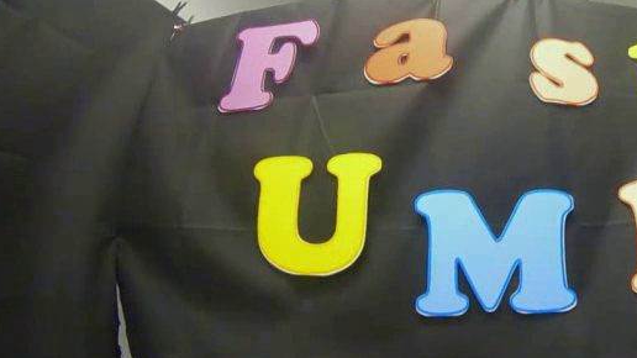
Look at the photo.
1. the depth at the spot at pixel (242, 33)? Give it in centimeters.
116.7 centimeters
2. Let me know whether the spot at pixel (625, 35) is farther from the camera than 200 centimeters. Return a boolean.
false
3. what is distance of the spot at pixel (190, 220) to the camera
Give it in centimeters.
98.7 centimeters
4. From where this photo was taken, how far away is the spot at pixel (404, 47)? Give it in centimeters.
94.2 centimeters
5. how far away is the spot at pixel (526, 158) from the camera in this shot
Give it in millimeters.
722 millimeters
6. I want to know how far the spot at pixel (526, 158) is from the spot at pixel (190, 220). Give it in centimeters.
79.6 centimeters
